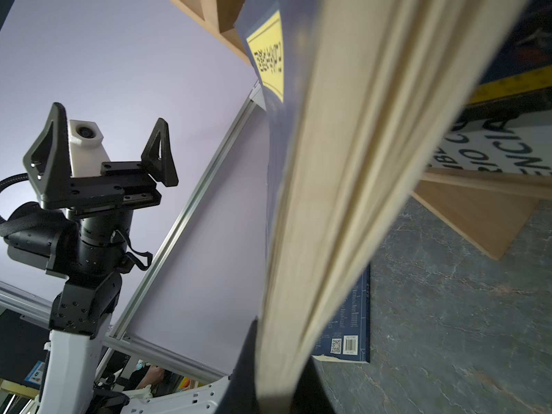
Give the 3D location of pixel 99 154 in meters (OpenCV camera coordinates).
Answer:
(-0.239, -0.067, 0.308)

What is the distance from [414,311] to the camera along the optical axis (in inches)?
14.85

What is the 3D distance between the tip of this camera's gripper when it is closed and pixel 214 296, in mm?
677

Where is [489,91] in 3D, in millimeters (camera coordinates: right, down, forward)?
(107, -54, 117)

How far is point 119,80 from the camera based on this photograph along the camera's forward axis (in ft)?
1.82

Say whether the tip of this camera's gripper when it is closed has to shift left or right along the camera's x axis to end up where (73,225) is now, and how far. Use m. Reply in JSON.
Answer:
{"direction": "left", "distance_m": 0.257}

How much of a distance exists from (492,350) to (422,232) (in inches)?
7.51

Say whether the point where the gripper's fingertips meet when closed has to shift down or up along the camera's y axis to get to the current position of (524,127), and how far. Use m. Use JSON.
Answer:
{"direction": "up", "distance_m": 0.085}

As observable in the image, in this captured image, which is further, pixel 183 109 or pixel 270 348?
pixel 183 109

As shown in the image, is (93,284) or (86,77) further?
(86,77)

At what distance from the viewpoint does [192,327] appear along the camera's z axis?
0.72m

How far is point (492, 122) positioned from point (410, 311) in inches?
13.29

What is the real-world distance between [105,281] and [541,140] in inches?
17.31

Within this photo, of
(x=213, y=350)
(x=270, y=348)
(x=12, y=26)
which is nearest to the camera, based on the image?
(x=270, y=348)

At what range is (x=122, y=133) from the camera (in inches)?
22.79

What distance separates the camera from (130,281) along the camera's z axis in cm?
65.1

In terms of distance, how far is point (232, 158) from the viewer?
645 mm

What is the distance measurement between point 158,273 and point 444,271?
67.2cm

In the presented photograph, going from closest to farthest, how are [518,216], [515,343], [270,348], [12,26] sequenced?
[270,348], [515,343], [518,216], [12,26]

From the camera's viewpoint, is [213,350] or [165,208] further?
[213,350]

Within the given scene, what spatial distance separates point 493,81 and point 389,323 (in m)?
0.39

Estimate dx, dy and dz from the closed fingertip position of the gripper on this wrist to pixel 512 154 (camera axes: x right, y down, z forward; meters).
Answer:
(0.140, -0.076, 0.041)

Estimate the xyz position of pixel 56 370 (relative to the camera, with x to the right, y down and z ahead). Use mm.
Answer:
(-296, 206, 313)

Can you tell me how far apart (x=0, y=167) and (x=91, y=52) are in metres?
0.34

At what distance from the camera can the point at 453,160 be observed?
0.573ft

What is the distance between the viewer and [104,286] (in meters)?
0.32

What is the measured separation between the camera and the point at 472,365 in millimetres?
288
